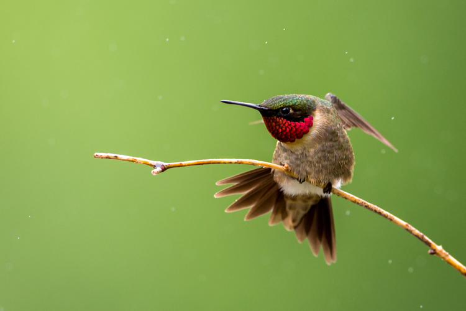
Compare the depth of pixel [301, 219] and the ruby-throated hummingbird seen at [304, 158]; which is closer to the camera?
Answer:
the ruby-throated hummingbird seen at [304, 158]
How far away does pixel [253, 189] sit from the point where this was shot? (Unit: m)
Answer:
approx. 0.245 metres
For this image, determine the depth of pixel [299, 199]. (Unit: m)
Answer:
approx. 0.258 metres
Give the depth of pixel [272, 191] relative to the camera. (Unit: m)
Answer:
approx. 0.252 metres
